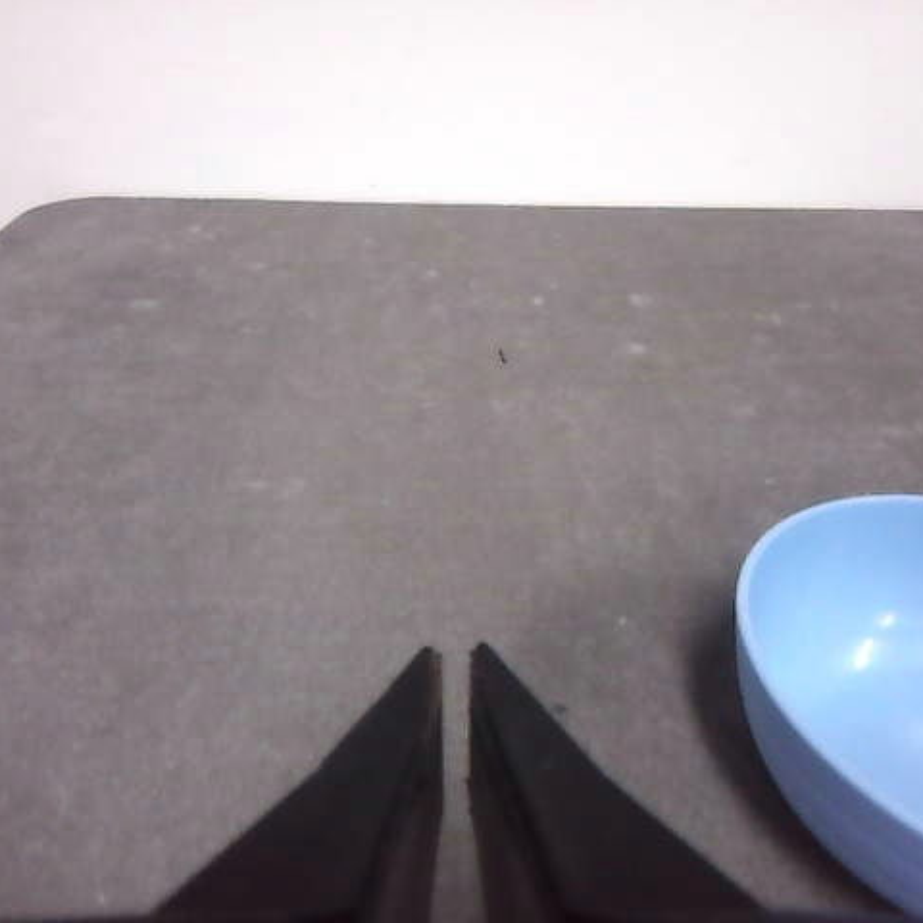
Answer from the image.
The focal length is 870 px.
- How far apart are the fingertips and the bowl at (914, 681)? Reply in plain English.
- Straight-line range from the fingertips to the bowl at (914, 681): 0.209 meters.
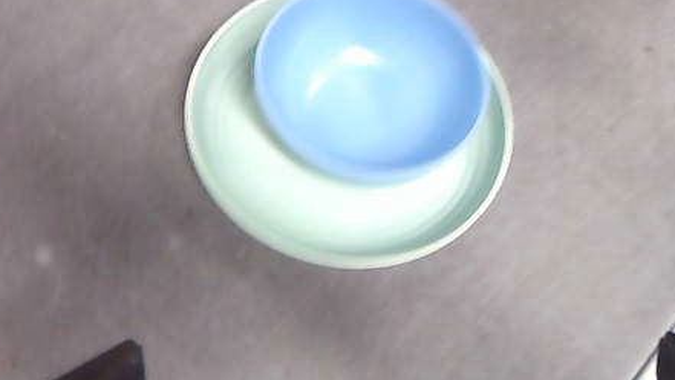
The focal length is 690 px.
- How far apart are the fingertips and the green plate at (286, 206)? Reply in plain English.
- Straight-line range from the fingertips to the green plate: 0.299 meters.
